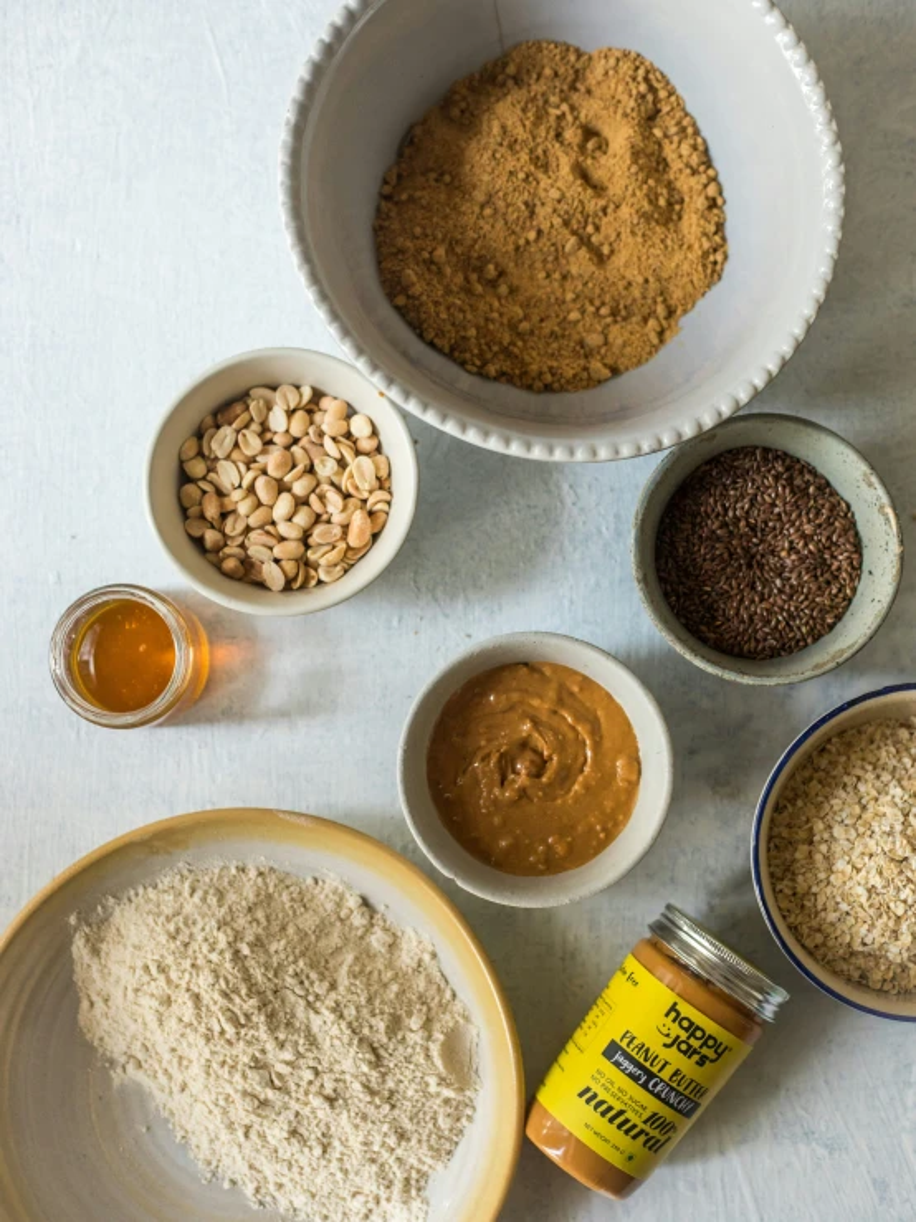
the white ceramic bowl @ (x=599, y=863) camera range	72.5 cm.
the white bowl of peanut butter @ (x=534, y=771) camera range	72.9 cm.
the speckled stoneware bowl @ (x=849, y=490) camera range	73.5 cm.
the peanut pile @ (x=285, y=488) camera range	74.6 cm.
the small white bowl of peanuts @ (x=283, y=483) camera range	74.5 cm.
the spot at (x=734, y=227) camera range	69.9 cm.
